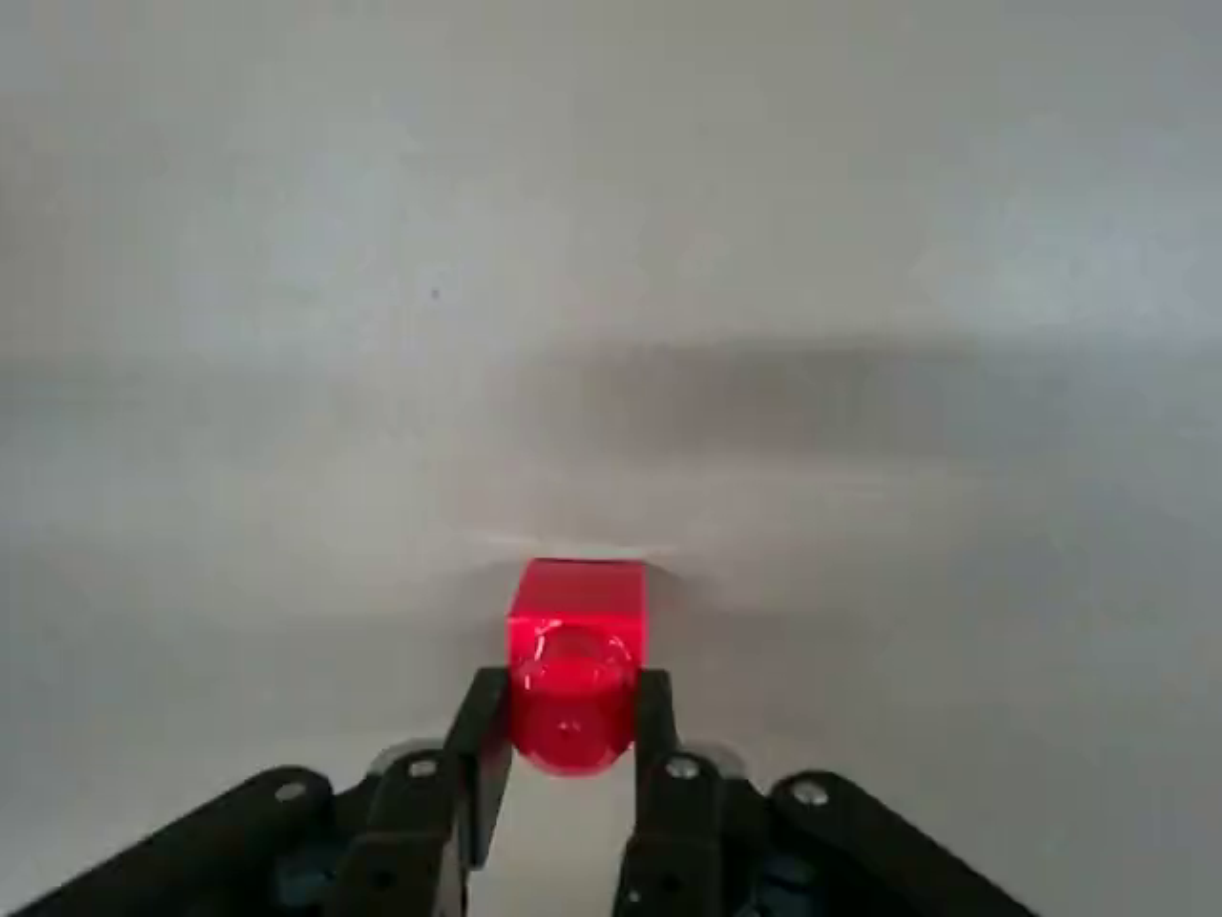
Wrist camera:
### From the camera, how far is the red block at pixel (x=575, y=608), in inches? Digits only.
6.3

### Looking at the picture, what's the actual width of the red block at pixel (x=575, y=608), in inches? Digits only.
1.0

